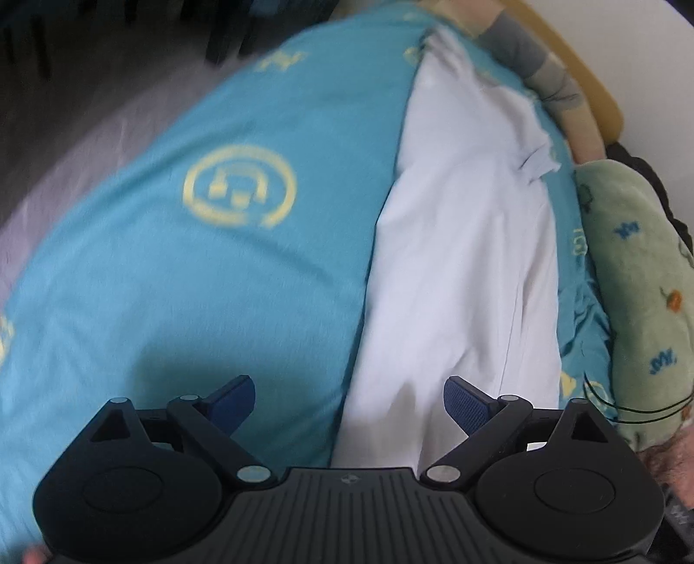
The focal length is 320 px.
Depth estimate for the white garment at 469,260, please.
Approximately 258 mm.
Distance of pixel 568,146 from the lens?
Close to 609 mm.
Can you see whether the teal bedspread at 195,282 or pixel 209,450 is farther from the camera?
That's the teal bedspread at 195,282.
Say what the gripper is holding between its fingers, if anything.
Nothing
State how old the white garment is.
The photo doesn't show how old the white garment is, so I can't tell.
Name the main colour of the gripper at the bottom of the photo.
Black
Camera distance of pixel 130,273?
Somewhere near 151 mm.
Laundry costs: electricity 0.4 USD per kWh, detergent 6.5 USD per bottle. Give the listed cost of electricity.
0.4 USD per kWh
